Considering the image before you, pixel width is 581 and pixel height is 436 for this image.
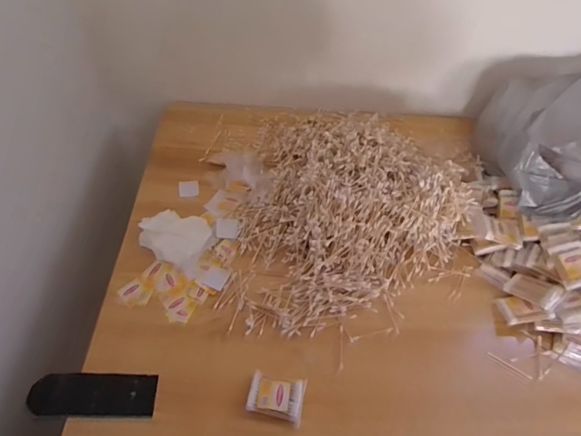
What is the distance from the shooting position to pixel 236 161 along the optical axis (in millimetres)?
914

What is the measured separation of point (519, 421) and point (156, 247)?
64.5cm

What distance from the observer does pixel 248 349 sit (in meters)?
0.67

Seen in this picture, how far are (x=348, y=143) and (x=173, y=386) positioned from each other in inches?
21.44

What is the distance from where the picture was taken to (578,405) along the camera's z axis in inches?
25.87

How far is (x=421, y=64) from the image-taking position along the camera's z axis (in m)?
0.98

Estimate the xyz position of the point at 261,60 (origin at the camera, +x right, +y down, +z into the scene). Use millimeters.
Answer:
(-61, -332, 899)

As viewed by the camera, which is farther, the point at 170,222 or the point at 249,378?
the point at 170,222

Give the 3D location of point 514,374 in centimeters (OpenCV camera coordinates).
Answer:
(35.9, 25.1, 68.5)

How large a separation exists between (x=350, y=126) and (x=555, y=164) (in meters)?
0.41

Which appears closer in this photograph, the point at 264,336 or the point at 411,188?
the point at 264,336

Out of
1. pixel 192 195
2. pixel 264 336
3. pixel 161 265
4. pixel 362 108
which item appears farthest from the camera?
pixel 362 108

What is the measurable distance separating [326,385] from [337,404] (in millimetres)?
30

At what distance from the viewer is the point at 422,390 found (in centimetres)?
66.8

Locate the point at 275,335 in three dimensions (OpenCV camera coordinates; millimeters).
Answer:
(-24, 188, 683)

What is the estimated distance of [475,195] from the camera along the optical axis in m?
0.84

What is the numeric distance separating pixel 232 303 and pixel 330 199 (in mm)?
247

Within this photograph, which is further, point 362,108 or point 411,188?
point 362,108

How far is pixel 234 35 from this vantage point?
86.0cm

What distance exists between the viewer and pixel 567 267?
724mm

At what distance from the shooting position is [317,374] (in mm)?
656

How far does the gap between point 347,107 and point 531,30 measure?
16.70 inches

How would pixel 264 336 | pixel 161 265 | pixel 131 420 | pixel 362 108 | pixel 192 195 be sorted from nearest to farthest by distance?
pixel 131 420, pixel 264 336, pixel 161 265, pixel 192 195, pixel 362 108
